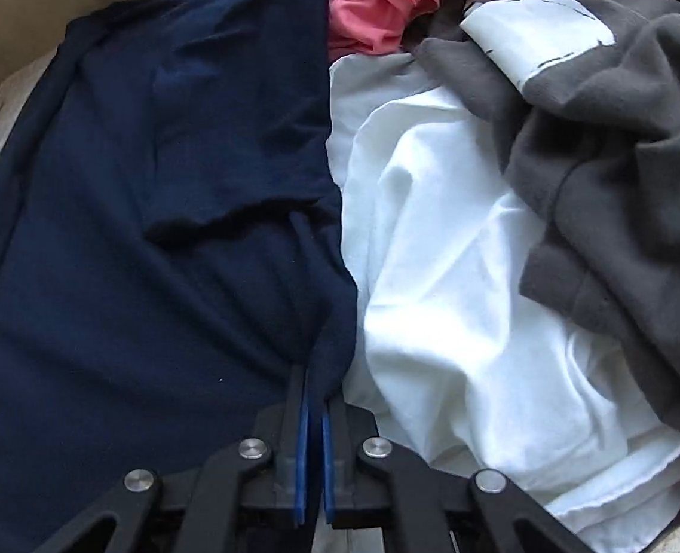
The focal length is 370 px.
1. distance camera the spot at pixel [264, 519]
0.064 m
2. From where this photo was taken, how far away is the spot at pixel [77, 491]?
0.126 m
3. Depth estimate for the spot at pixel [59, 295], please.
0.162 m
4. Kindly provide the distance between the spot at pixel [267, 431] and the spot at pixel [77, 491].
0.138 m
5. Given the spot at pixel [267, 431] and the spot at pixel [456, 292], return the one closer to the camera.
the spot at pixel [267, 431]
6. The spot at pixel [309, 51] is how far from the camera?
0.163 m
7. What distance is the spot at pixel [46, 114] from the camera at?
0.207 m
